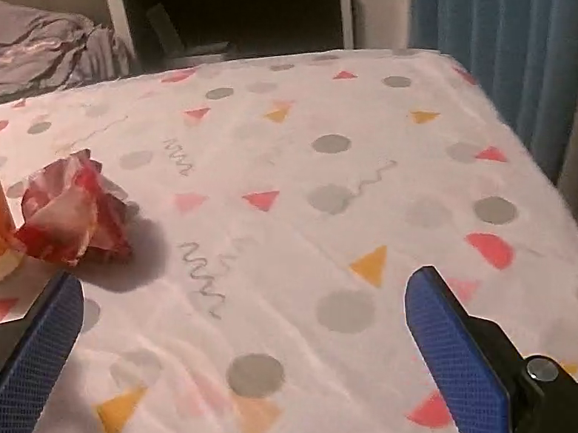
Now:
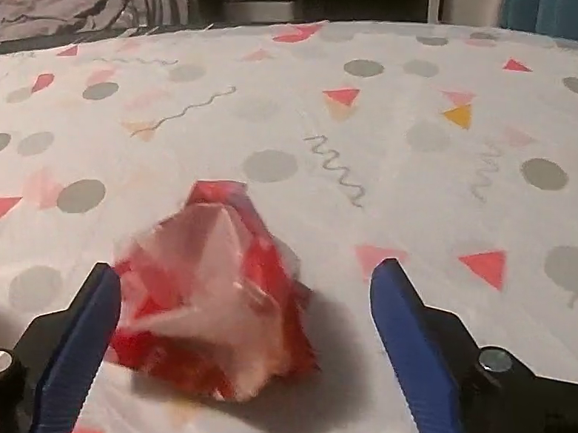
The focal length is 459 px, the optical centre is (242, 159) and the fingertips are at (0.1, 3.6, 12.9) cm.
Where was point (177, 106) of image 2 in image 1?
[87, 132]
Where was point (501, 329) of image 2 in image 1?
[260, 233]
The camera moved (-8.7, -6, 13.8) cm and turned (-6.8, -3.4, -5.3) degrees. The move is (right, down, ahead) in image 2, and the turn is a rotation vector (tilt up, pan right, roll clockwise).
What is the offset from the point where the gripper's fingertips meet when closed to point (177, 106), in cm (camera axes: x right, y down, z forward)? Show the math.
Same point in image 1: (87, 132)
Lens distortion: too large to triangulate
Depth ≈ 34.2 cm
Right of the camera = (x - centre x) × depth / focal length = (177 - 242) × 34.2 / 459 = -4.8 cm
Down from the camera = (y - centre y) × depth / focal length = (106 - 159) × 34.2 / 459 = -3.9 cm
Offset = (right, down, depth) - fingertips = (-4.8, -3.9, 34.2) - (0.1, 3.6, 12.9) = (-4.9, -7.5, 21.3) cm
Would closing now pinch that exact spot? no
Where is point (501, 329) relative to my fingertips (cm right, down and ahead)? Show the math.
Same point in image 1: (260, 233)
Lens distortion: too large to triangulate
Depth ≈ 17.0 cm
Right of the camera ≈ 11.5 cm
Down from the camera ≈ 7.6 cm
Offset = (right, down, depth) - fingertips = (11.5, 7.6, 17.0) - (0.1, 3.6, 12.9) = (11.4, 4.0, 4.1) cm
Would closing now pinch that exact spot? no
